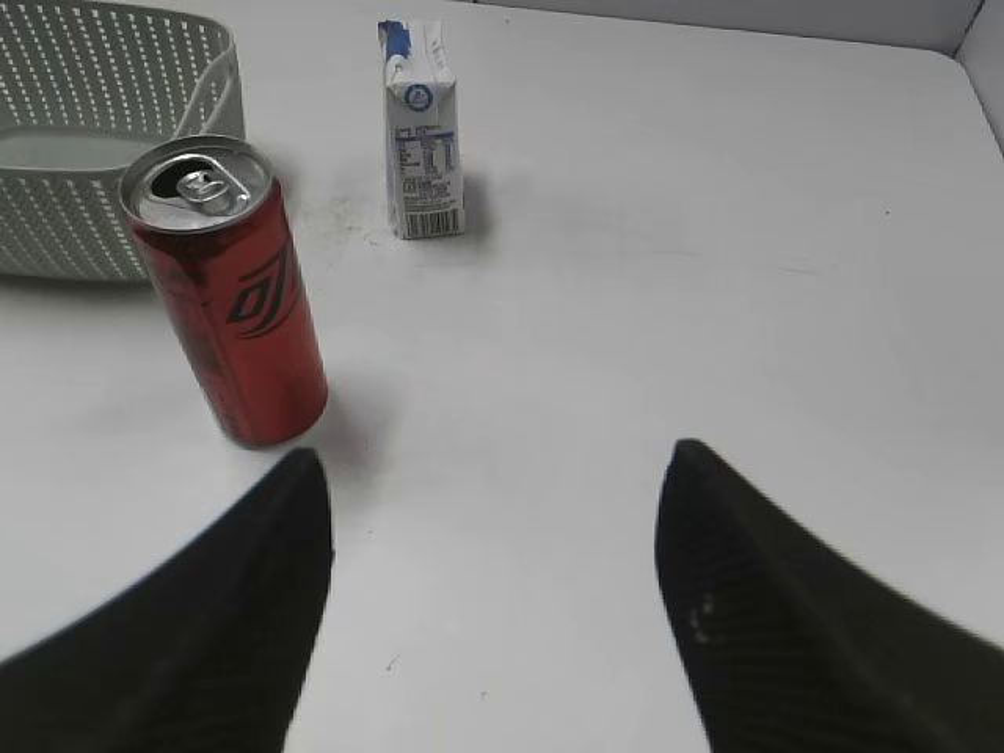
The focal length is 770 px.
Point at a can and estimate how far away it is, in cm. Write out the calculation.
Pixel: (200, 196)
Endpoints: (169, 314), (297, 262)
Size in pixels = sqrt((297 - 169)^2 + (314 - 262)^2) = 138 px
True size: about 5.2 cm
Depth = focal length * true size / size in pixels = 770 * 5.2 / 138 = 29.0 cm
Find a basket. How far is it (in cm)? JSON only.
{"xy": [102, 82], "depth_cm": 49.7}
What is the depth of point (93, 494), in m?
0.358
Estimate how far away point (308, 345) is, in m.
0.351
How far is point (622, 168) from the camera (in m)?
0.536
